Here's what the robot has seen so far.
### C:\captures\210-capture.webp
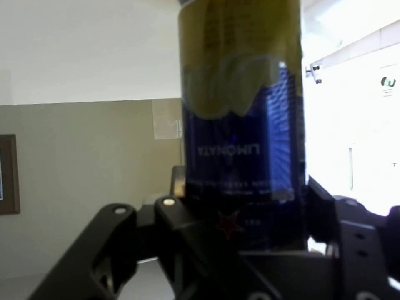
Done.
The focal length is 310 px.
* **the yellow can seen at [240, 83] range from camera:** 12.3 centimetres.
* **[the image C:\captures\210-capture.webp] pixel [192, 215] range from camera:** 11.3 centimetres.
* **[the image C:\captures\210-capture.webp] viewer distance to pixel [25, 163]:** 202.8 centimetres.
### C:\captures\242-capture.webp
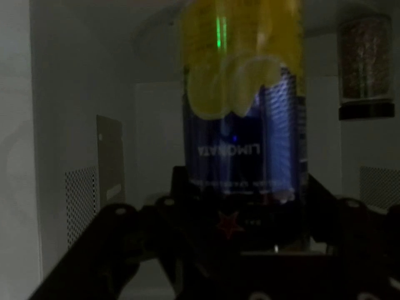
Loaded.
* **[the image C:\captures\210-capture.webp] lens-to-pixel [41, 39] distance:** 17.5 centimetres.
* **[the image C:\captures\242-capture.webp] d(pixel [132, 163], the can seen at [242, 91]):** 37.7 centimetres.
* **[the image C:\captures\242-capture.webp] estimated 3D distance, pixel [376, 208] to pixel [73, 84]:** 42.8 centimetres.
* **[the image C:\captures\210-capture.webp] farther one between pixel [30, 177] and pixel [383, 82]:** Pixel [30, 177].
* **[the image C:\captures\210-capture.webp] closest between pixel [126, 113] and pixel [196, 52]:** Pixel [196, 52].
